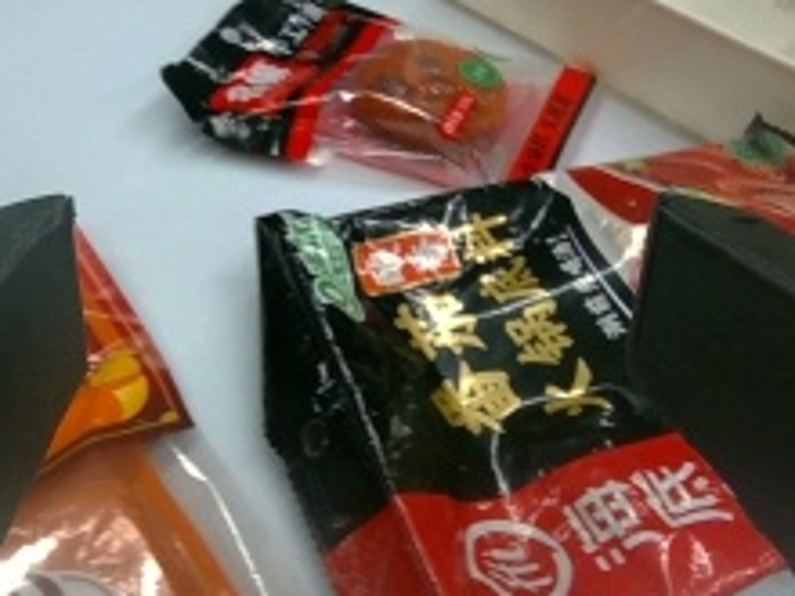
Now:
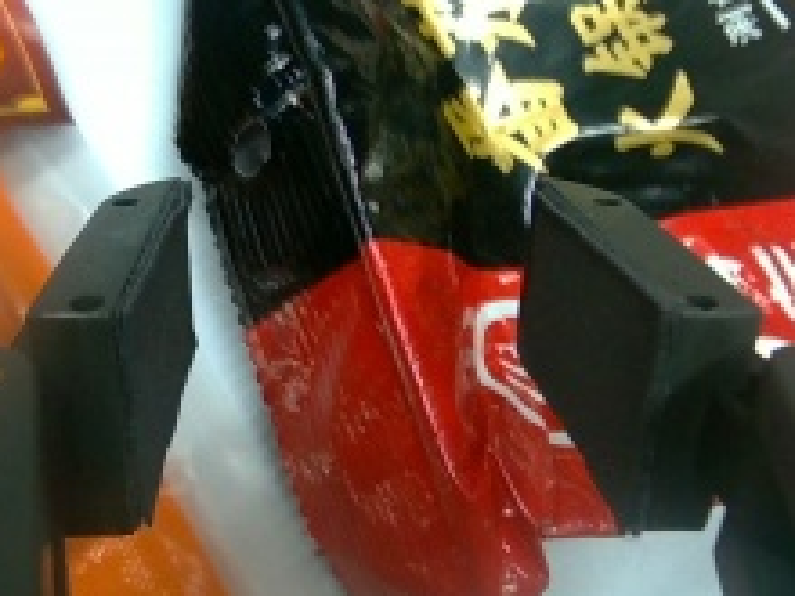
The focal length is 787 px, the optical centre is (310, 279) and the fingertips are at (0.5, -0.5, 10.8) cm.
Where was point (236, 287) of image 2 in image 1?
[313, 527]
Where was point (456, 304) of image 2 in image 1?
[452, 528]
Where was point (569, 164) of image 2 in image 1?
[518, 426]
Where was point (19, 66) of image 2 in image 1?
[159, 392]
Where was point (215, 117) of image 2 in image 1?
[289, 418]
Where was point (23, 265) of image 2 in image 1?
[179, 524]
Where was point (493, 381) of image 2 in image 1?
[481, 575]
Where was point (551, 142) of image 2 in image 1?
[504, 411]
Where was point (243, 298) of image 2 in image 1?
[319, 534]
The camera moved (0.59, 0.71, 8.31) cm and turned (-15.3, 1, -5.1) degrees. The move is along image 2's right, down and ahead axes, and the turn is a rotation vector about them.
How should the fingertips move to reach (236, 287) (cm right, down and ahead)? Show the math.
In image 1: (313, 527)
Lens distortion: small
Without the rotation = (313, 527) rotated by (15.3, -1, 5.1) degrees = (287, 308)
Shift in x = 287 - 236 = 51 px
Pixels from centre = 287 - 310 = -23 px
Depth = (focal length * move right - pixels from centre * move ahead) / shift = (787 * 0.59 - (-23) * 8.31) / 51 = (464.33 - (-191.13)) / 51 = 655.46 / 51 = 12.9 cm
Right of the camera = (x - centre x) * depth / focal length = (236 - 310) * 12.9 / 787 = -1.2 cm
Down from the camera = (y - centre y) * depth / focal length = (287 - 279) * 12.9 / 787 = 0.1 cm
Offset = (right, down, depth) - fingertips = (-1.2, 0.1, 12.9) - (0.5, -0.5, 10.8) = (-1.7, 0.6, 2.1) cm
Between the fingers? no
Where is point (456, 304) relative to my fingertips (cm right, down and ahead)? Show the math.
In image 1: (452, 528)
Lens distortion: small
Without the rotation = (452, 528) rotated by (15.3, -1, 5.1) degrees = (419, 320)
Shift in x = 419 - 456 = -37 px
Pixels from centre = 419 - 310 = 109 px
Depth = (focal length * move right - pixels from centre * move ahead) / shift = (787 * 0.59 - 109 * 8.31) / (-37) = (464.33 - 905.79) / (-37) = -441.46 / (-37) = 11.9 cm
Right of the camera = (x - centre x) * depth / focal length = (456 - 310) * 11.9 / 787 = 2.2 cm
Down from the camera = (y - centre y) * depth / focal length = (304 - 279) * 11.9 / 787 = 0.4 cm
Offset = (right, down, depth) - fingertips = (2.2, 0.4, 11.9) - (0.5, -0.5, 10.8) = (1.7, 0.9, 1.1) cm
Between the fingers? maybe
